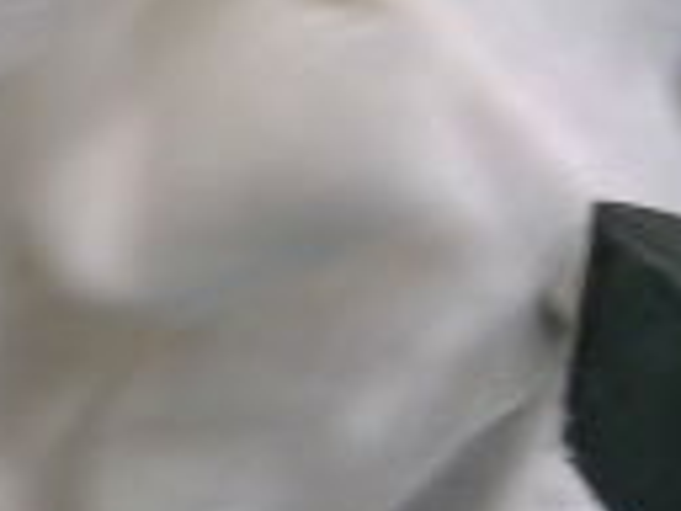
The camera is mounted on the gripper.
- the spot at pixel column 348, row 375 distance from viewpoint: 0.12 meters
- the spot at pixel column 273, row 316 observed depth: 0.12 meters
- the spot at pixel column 438, row 465 range from camera: 0.14 meters
- farther object (the spot at pixel column 289, row 481 | the spot at pixel column 646, row 343): The spot at pixel column 289, row 481
- the spot at pixel column 396, row 210 depth (from camera): 0.12 meters
